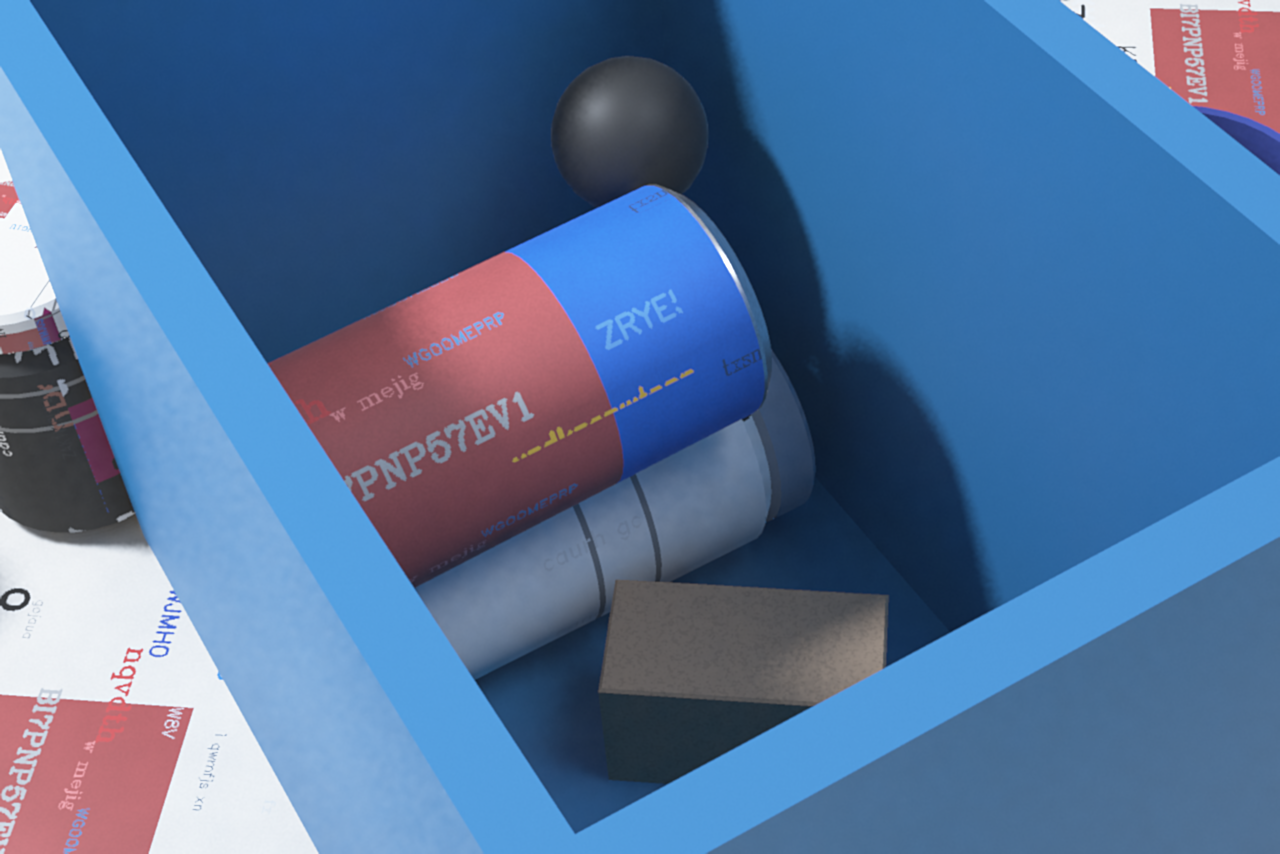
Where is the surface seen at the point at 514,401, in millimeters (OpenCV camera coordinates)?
(-30, -6, 489)

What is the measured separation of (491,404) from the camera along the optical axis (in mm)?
487

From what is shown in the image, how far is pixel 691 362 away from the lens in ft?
1.656

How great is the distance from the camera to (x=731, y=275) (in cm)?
50.7

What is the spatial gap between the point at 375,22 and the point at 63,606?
0.209 metres

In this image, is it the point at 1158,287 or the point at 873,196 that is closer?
the point at 1158,287

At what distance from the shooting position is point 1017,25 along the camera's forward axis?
1.415 ft

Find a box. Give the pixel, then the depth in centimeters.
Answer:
(723, 667), 53.6 centimeters

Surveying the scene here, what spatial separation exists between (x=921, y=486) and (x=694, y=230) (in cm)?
11.0

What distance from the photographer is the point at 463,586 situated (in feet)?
1.780

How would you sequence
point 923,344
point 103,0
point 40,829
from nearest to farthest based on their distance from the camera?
1. point 103,0
2. point 923,344
3. point 40,829

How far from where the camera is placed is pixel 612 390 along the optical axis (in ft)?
1.632

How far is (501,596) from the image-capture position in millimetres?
548

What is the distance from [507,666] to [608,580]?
0.164 ft

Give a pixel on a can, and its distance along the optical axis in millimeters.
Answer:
(535,378), 491 millimeters

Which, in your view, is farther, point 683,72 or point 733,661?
point 683,72

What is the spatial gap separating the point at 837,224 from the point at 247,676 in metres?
0.195

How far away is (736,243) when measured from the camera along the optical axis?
0.613 m

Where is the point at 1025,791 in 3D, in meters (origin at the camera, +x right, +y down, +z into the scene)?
(0.066, 0.062, 0.351)
